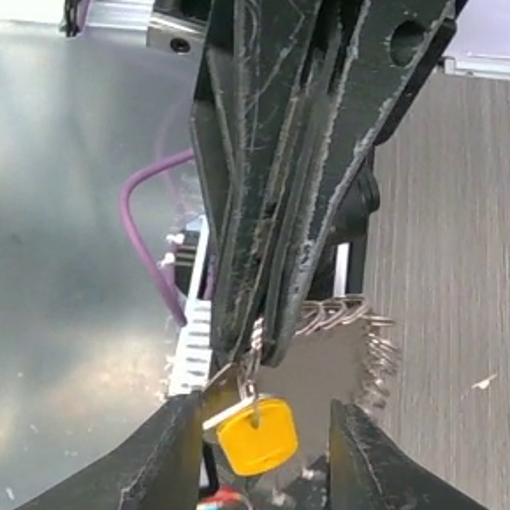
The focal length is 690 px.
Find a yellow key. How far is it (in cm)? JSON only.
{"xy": [259, 445], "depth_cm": 18.8}
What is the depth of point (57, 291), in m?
0.56
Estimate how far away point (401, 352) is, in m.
0.54
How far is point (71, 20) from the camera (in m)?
0.68
